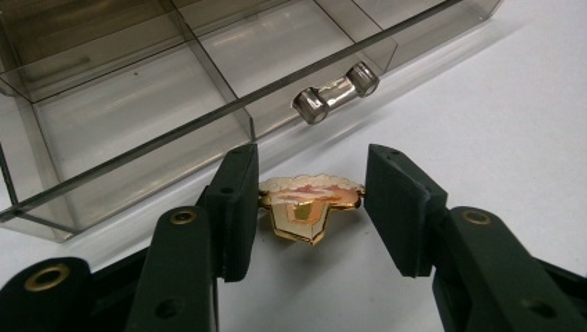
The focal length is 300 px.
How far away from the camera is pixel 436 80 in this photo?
0.467 feet

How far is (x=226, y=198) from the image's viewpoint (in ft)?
0.242

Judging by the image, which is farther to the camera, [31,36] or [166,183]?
[31,36]

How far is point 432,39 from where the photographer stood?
141 mm

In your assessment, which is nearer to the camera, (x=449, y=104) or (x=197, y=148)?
(x=197, y=148)

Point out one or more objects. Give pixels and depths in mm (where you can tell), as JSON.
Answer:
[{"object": "smoky clear plastic box", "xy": [139, 116]}, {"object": "white table", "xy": [525, 125], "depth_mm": 133}, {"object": "small pin", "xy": [310, 205], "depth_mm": 88}, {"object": "small clear handle", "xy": [335, 91]}]

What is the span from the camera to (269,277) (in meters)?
0.102

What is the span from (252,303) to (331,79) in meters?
0.086

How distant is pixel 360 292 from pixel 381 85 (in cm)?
9.2

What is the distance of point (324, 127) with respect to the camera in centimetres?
12.9

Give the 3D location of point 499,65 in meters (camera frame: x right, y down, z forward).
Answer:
(0.102, -0.050, 0.148)

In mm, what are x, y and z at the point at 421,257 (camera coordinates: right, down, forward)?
(33, 24, 77)

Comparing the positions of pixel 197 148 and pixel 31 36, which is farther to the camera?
pixel 31 36

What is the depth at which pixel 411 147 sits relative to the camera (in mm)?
126

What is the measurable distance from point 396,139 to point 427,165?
0.054 ft

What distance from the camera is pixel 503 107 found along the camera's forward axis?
137mm

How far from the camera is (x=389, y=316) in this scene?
9.7 cm

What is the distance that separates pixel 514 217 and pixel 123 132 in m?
0.159
